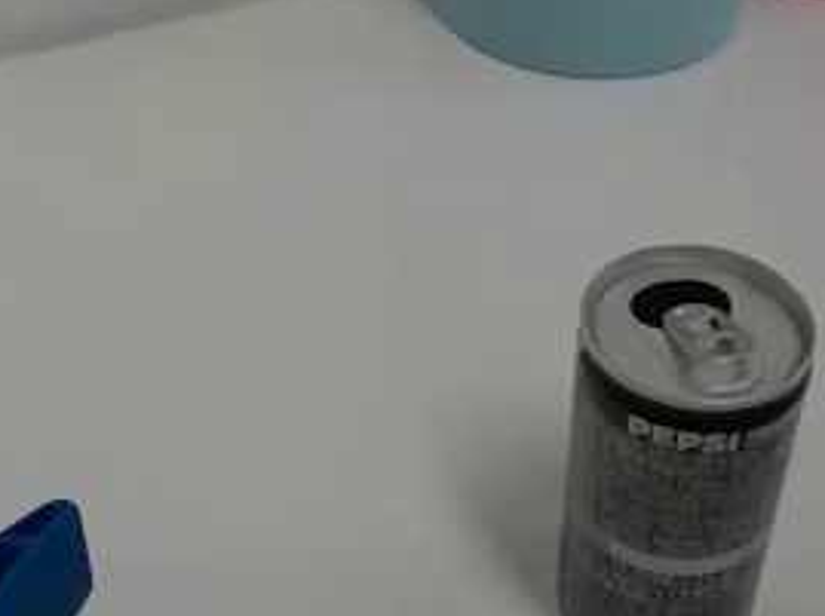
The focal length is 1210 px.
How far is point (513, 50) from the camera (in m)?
0.552
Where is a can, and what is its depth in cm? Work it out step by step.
Position in the image: (688, 464)
Edges: (568, 453), (785, 474)
Span in the image = √((785 - 568)² + (474 - 453)²) = 218 px
Actual span ≈ 5.0 cm
Distance from the camera = focal length · actual span / span in the image = 1210 · 5.0 / 218 = 27.8 cm
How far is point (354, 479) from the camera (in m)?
0.357
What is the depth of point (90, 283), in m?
0.425
